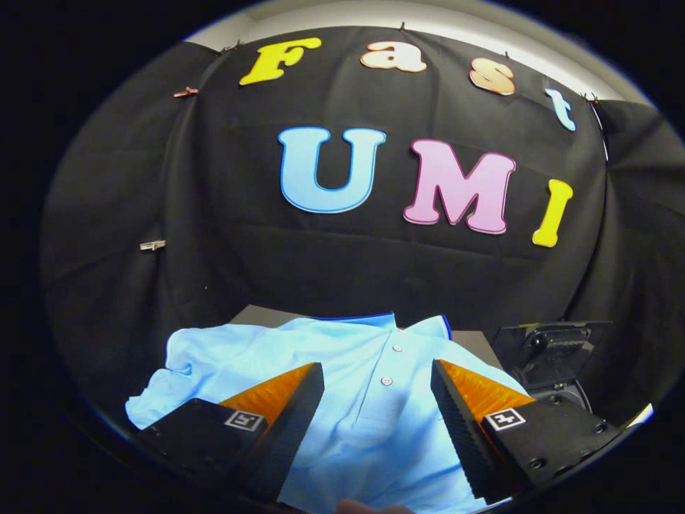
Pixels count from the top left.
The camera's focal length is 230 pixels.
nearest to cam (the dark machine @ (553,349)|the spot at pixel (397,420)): The spot at pixel (397,420).
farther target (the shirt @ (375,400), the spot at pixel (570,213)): The spot at pixel (570,213).
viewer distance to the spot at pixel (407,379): 15 centimeters.
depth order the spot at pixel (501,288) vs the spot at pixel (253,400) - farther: The spot at pixel (501,288).
